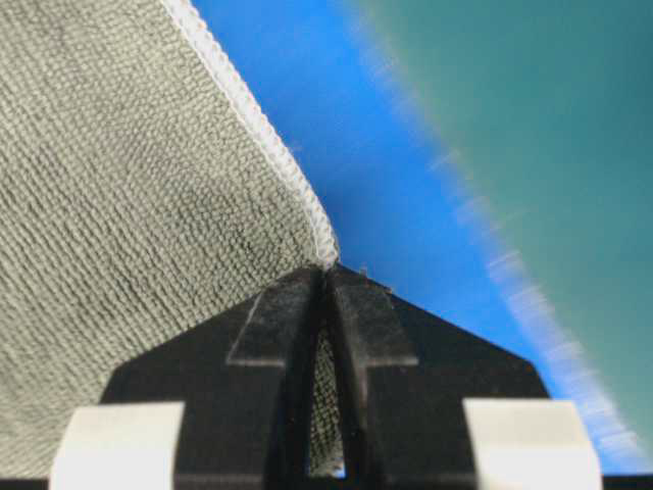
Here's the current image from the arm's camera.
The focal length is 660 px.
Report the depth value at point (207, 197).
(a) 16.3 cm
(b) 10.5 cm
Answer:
a
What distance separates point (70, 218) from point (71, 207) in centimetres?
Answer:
0.3 cm
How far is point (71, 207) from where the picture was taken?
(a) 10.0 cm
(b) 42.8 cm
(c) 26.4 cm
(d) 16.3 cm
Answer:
d
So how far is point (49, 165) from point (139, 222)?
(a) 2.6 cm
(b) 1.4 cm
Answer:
a
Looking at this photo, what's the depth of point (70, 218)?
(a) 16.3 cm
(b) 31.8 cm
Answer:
a
